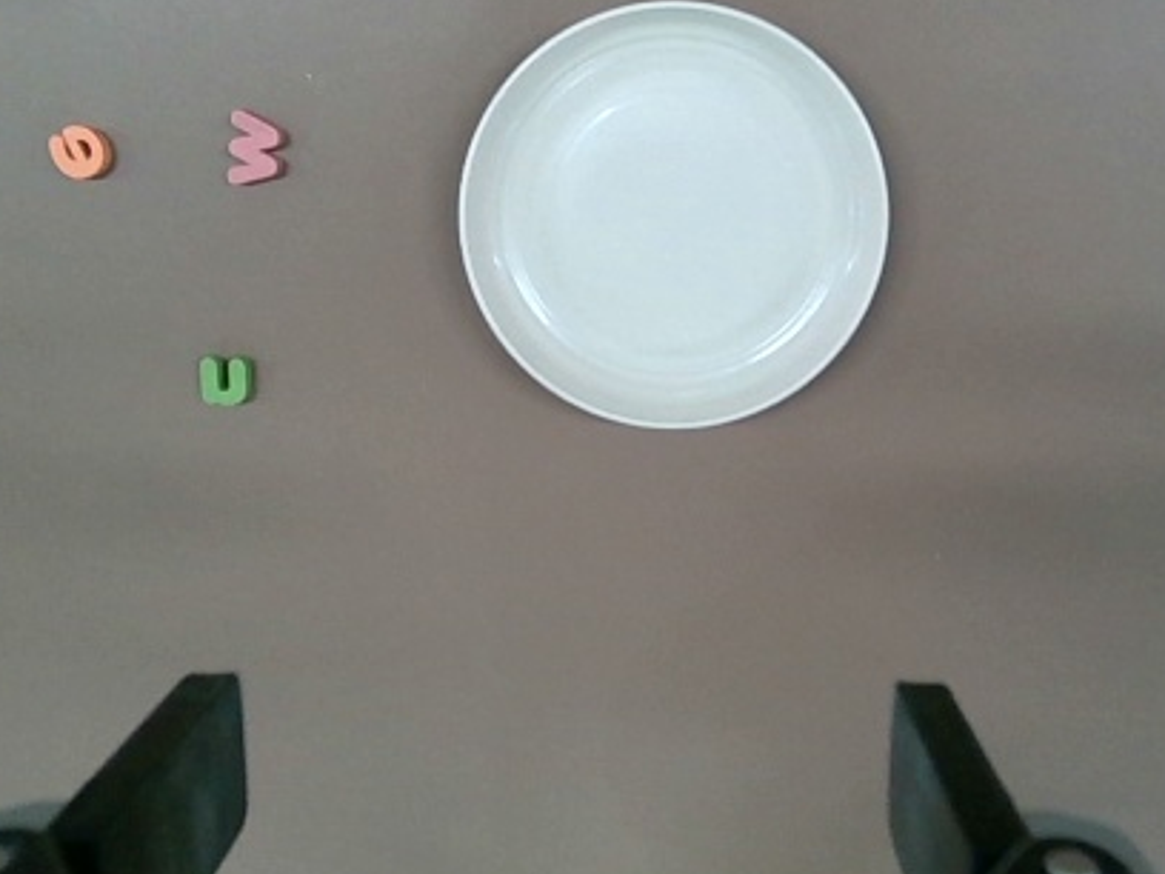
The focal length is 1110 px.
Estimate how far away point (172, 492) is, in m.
0.573
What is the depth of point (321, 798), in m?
0.605
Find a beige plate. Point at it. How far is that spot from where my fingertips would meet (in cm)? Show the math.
Where the fingertips would meet: pixel (577, 706), depth: about 16.4 cm
Beige plate: pixel (672, 218), depth: about 52.9 cm
Ahead = object depth - fingertip depth = 52.9 - 16.4 = 36.5 cm
Right of the fingertips: about 2.2 cm
Down from the fingertips: about -10.1 cm
Straight-line distance = sqrt(ahead^2 + right^2 + down^2) = sqrt(36.5^2 + 2.2^2 + (-10.1)^2) = 37.9 cm
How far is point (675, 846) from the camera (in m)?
0.602
